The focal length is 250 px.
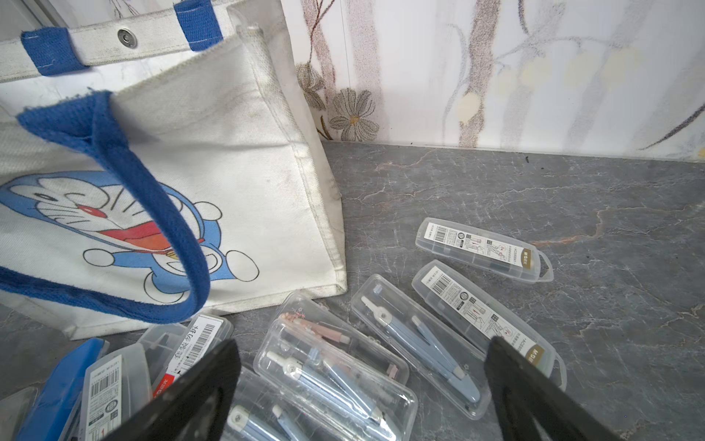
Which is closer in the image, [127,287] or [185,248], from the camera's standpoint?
[185,248]

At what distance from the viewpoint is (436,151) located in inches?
17.04

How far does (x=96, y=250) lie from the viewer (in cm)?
23.4

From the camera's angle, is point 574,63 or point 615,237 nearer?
point 615,237

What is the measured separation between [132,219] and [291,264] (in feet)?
0.44

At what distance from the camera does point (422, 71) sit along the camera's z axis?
40.1 centimetres

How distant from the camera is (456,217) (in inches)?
13.21

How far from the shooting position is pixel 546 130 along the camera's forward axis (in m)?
0.41

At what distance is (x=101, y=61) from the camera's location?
0.24 m

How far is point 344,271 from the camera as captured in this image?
284mm

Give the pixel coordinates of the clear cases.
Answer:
(420, 343)

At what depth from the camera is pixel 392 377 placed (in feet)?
0.72

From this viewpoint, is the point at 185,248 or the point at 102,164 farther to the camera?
the point at 185,248

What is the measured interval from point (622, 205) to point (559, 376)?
0.25 m

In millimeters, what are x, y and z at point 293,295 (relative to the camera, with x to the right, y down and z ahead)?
(-71, 83, 274)

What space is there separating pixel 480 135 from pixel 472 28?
159 mm

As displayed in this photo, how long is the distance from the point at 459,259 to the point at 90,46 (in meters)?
0.42

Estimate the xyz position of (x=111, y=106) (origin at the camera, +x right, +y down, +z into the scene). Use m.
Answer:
(-0.115, -0.047, 0.116)
